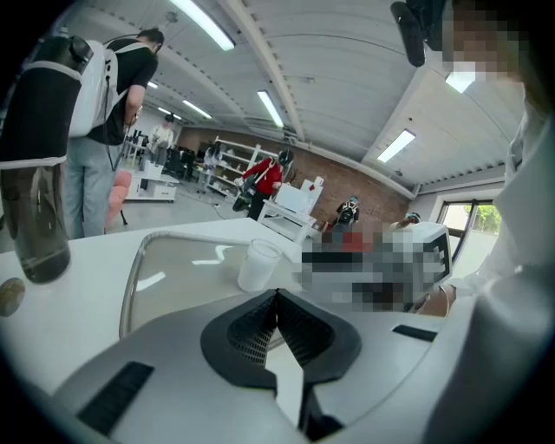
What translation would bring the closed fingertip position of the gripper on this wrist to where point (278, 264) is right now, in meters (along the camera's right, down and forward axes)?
(-0.002, 0.058, 0.227)

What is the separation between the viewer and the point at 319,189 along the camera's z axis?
337.2cm

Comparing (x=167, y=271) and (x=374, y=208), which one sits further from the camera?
(x=374, y=208)

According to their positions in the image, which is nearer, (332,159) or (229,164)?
(332,159)

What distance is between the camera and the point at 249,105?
3.000 meters

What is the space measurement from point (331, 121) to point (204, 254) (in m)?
3.517

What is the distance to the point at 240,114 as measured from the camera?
11.391 ft

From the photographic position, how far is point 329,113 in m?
2.192

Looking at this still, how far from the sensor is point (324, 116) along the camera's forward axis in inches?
93.19

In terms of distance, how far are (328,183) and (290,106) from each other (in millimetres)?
2320

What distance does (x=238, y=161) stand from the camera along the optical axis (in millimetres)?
4214

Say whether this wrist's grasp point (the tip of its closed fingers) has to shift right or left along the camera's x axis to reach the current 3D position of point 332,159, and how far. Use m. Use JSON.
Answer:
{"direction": "right", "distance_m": 1.620}

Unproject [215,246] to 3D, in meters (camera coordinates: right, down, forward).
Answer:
(-0.142, 0.056, 0.288)

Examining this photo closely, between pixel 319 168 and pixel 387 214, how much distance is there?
2.475 meters

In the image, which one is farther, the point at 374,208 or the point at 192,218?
the point at 374,208

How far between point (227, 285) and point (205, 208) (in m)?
2.914

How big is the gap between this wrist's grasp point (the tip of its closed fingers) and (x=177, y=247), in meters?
0.232

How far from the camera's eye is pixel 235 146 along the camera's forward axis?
4.280 m

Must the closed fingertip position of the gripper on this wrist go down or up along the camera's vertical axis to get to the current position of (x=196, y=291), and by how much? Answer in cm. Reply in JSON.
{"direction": "down", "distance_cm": 4.8}

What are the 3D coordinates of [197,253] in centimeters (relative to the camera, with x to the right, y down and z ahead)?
(-15.8, 6.2, 23.7)

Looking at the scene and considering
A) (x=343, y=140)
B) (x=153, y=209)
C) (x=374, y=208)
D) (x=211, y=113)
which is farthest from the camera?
(x=211, y=113)

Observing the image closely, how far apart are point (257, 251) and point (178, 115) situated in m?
7.410

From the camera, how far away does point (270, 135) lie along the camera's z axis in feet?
13.050

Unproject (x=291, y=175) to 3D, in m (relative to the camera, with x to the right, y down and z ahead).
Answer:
(0.480, -1.494, 3.997)

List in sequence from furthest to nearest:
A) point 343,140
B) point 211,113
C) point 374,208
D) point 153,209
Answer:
1. point 211,113
2. point 374,208
3. point 343,140
4. point 153,209

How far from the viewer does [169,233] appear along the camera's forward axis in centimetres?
23.9

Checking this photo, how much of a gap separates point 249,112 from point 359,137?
3.323m
